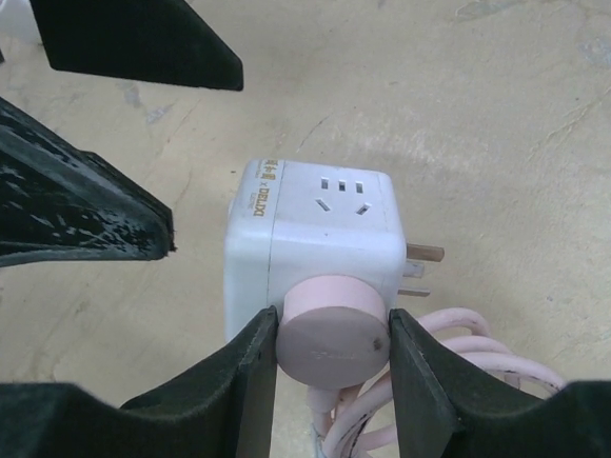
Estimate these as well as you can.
Query: I'd like the distance from the camera to the point at <146, 295>. In mm, please.
Result: 324
Query: The point at <499, 112> or the point at <25, 363>: which one is nearer the camera?
Result: point at <499, 112>
Query: Depth estimate for the point at <428, 239>, please. In mm, please.
Result: 243
Query: Using depth, how far is the point at <519, 324> from the point at <588, 73>? In mm, please.
Result: 136
Query: Relative to the camera, is the point at <519, 324> farther off than the point at <257, 374>? Write 1 for yes and 0 for no.
Result: 1
